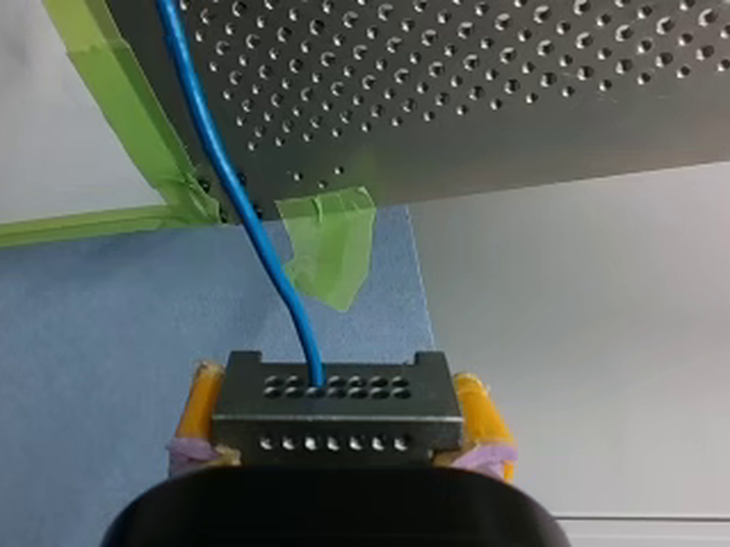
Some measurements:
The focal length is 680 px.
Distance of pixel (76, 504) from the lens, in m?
Pixel (76, 504) sits about 0.756 m away.
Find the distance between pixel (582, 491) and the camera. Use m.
0.759 m from the camera.
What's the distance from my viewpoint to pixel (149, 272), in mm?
Estimated at 661 mm.
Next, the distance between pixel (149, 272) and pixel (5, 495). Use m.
0.331 m or so.
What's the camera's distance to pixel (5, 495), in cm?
Its depth is about 75.2 cm.
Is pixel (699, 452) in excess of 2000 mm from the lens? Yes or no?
no
